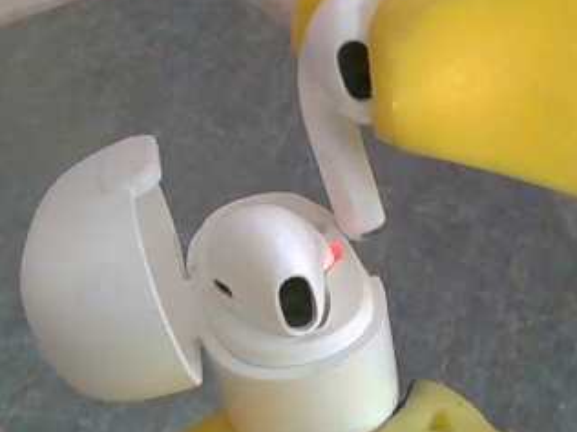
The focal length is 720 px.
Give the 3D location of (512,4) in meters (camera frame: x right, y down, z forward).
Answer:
(0.021, -0.020, 0.065)

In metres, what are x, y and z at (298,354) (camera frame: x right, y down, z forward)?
(0.001, 0.014, 0.073)

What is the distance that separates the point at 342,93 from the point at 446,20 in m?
0.01

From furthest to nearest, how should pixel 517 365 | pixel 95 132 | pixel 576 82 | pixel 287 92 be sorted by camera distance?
pixel 287 92 → pixel 95 132 → pixel 517 365 → pixel 576 82

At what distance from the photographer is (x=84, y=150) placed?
24.79 inches

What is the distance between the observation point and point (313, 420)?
75 mm

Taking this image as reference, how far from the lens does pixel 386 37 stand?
69 mm

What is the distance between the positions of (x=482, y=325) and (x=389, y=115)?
1.857ft

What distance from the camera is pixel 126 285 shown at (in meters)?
0.07

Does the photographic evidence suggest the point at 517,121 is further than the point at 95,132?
No

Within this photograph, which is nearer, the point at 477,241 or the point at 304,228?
the point at 304,228

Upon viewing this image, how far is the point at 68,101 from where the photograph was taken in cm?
66.9

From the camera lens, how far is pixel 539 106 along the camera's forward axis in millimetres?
72

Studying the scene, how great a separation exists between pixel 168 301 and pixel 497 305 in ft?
1.95

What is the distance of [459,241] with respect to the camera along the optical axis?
0.67m

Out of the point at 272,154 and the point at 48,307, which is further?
the point at 272,154

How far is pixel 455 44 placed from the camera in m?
0.07

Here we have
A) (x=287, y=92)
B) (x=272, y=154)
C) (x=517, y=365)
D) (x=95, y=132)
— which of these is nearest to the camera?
(x=517, y=365)

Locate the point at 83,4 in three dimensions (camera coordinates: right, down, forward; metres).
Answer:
(-0.226, -0.234, 0.785)

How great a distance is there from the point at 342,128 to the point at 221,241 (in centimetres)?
1.9

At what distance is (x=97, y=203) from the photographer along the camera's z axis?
7.4 centimetres

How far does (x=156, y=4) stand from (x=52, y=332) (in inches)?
31.68

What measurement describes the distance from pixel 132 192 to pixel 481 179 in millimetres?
711
